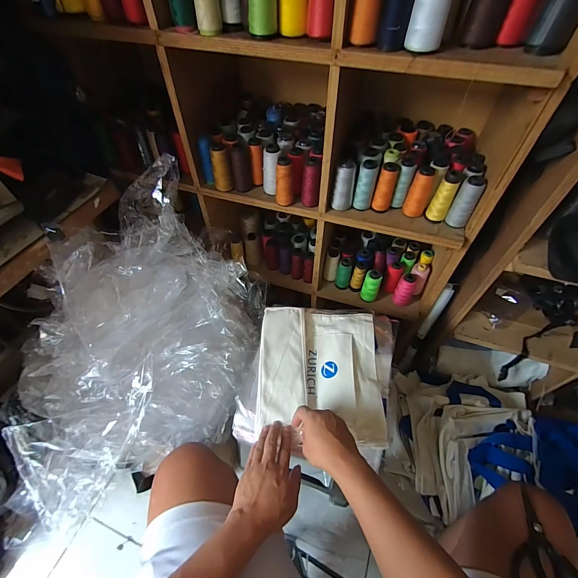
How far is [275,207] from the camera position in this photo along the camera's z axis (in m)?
0.766

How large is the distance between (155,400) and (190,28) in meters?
0.733

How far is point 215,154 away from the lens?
0.716 metres

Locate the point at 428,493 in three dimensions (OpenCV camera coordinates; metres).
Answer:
(0.357, 0.524, 0.774)

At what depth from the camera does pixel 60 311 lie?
71.4cm

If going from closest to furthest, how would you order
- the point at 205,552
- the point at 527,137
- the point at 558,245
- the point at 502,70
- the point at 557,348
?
the point at 205,552 < the point at 502,70 < the point at 527,137 < the point at 558,245 < the point at 557,348

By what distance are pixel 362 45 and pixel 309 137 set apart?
0.265m

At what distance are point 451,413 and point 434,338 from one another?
261mm

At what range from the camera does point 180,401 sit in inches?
27.03

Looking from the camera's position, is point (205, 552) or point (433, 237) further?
point (433, 237)

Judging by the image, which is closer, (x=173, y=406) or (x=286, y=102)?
(x=173, y=406)

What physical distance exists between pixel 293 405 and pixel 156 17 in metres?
0.756

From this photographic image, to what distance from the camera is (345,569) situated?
839 mm

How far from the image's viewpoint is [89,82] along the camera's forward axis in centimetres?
72.4

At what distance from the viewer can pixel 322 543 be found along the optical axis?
88.6 cm

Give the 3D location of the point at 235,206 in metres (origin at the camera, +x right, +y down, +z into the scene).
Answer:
(-0.185, -0.282, 1.038)

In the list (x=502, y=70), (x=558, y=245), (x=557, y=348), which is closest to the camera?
(x=502, y=70)

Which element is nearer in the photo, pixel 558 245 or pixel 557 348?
pixel 558 245

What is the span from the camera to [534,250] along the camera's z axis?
659 mm

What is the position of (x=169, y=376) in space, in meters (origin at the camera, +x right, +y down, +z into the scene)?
(-0.274, 0.201, 0.691)

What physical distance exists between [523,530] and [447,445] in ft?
1.176

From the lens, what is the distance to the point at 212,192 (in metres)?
0.811

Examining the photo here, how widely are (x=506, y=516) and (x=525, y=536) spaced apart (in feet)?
0.091
